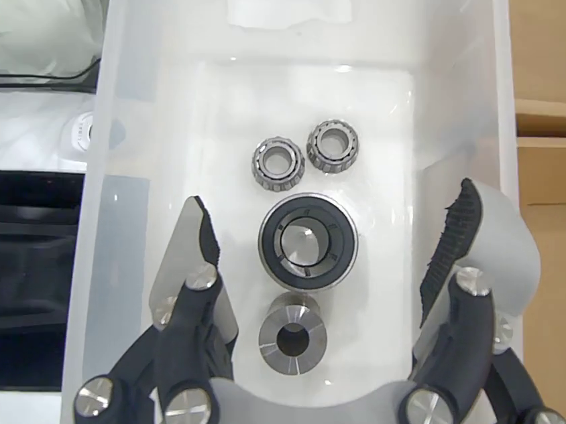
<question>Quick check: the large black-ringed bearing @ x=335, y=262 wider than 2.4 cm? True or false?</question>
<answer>True.</answer>
